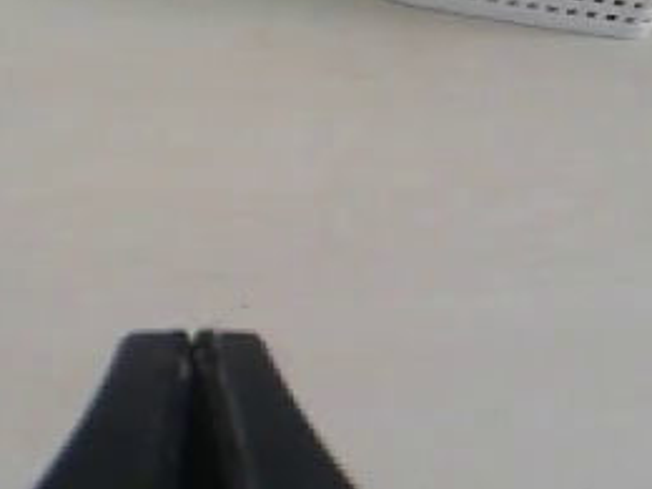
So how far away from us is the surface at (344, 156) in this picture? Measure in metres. 0.433 m
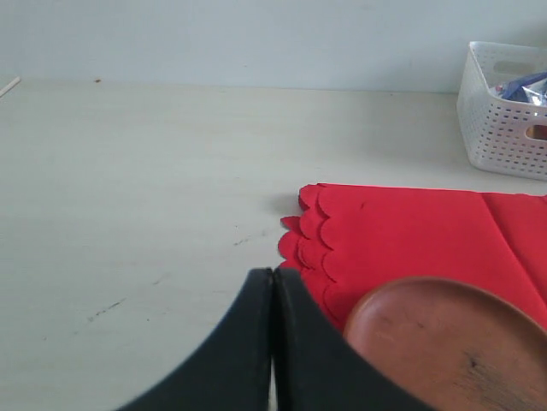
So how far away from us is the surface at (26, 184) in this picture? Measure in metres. 0.424 m
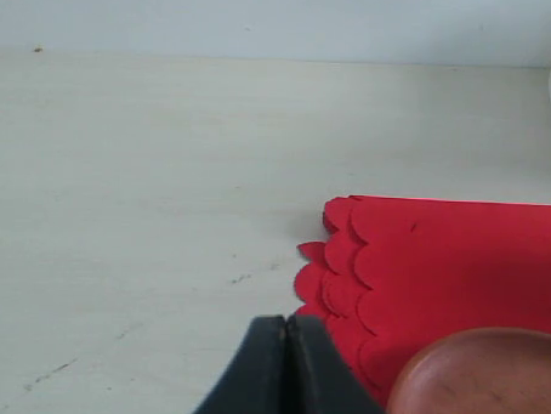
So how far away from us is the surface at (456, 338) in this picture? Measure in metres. 0.309 m
